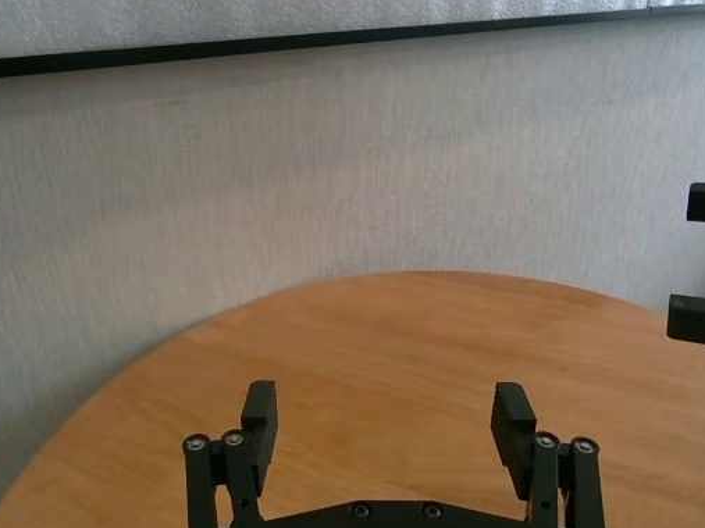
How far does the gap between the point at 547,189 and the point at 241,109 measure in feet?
1.660

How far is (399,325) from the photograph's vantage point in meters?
0.509

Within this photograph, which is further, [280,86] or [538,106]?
[538,106]

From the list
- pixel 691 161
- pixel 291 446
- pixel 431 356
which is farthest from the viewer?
pixel 691 161

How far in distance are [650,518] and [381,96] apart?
0.427 meters

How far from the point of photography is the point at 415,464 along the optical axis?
0.363 meters

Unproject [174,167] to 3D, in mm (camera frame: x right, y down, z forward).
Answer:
(-149, -81, 456)

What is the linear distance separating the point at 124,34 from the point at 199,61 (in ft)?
0.235

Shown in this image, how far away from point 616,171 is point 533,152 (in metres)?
0.252

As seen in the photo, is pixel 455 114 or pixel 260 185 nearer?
pixel 260 185

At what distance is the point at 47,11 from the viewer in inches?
13.41

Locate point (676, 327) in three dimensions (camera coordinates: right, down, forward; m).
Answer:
(0.127, 0.025, 0.213)

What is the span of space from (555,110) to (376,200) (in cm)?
32.0

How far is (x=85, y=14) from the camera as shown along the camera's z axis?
1.164 feet

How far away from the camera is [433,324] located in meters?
0.510

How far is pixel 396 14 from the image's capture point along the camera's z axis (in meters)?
0.506

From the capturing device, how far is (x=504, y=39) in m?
0.635

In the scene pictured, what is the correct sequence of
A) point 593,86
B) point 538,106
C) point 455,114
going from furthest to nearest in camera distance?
point 593,86, point 538,106, point 455,114

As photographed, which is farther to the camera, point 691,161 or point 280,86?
point 691,161

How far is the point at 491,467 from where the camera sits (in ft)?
1.179

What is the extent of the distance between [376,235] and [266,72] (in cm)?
22.8

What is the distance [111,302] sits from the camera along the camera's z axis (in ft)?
1.530

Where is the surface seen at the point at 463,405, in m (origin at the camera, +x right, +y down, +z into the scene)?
(0.084, 0.107, 0.413)
